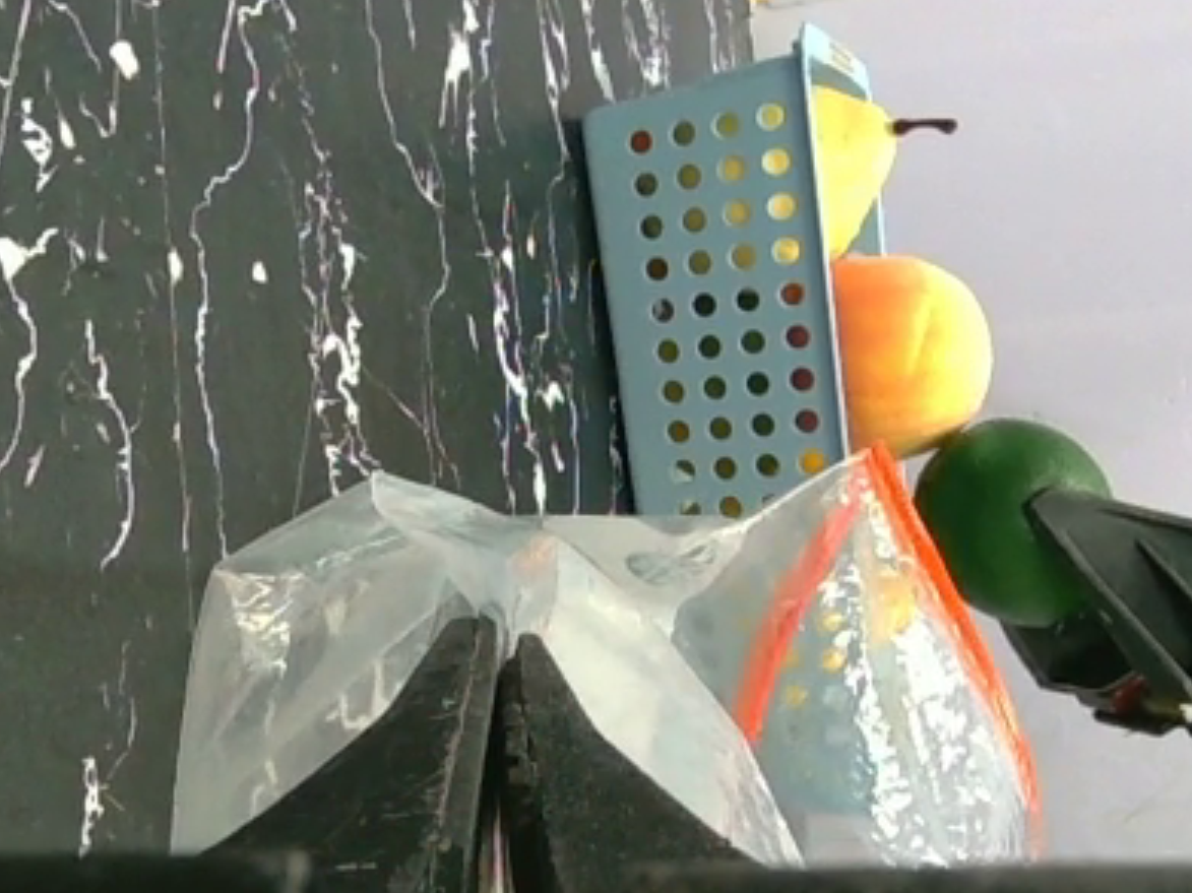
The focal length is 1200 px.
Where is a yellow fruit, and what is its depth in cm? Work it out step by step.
Pixel: (913, 336)
Edge pixels: (903, 256), (927, 447)
Apparent size = sqrt((927 - 903)**2 + (447 - 256)**2) = 193 px
Physical size ~ 6.8 cm
Depth = focal length * physical size / apparent size = 1200 * 6.8 / 193 = 42.3 cm
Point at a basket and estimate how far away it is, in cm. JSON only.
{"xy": [702, 169], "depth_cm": 40.5}
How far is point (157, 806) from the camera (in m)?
0.20
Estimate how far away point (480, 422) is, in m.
0.34
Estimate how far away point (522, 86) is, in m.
0.38
